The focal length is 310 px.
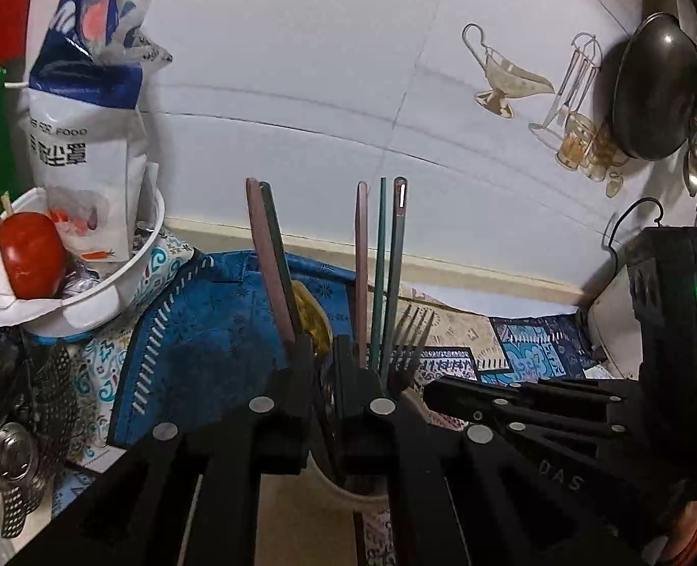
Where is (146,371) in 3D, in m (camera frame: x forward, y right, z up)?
(0.233, -0.181, -0.084)

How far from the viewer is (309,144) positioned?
0.933 ft

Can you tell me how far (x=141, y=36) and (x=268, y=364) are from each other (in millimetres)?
310

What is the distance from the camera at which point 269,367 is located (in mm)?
284

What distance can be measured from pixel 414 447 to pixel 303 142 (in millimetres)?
284

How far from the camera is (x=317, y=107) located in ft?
0.843

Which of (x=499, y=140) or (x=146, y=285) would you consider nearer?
(x=146, y=285)

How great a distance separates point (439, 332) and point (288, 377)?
32.1cm

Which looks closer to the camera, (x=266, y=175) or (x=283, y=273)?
(x=283, y=273)

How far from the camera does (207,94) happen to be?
0.230 m

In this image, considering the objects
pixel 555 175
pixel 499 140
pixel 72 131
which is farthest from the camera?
pixel 555 175

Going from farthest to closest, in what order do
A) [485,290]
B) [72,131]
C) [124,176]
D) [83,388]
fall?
1. [485,290]
2. [83,388]
3. [124,176]
4. [72,131]

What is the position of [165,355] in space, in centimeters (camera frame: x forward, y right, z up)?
(25.2, -16.9, -7.0)

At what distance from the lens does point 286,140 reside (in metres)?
0.278

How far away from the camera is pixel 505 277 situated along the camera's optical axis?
0.451 meters

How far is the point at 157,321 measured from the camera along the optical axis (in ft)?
0.875

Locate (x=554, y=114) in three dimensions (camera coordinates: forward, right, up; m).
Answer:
(0.269, 0.247, 0.191)

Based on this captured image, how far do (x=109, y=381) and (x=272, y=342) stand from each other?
16.8cm

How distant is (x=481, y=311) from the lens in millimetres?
432

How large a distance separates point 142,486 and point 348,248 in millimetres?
344

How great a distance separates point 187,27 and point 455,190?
33.1cm

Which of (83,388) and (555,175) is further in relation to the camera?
(555,175)

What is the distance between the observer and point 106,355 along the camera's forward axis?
216 mm
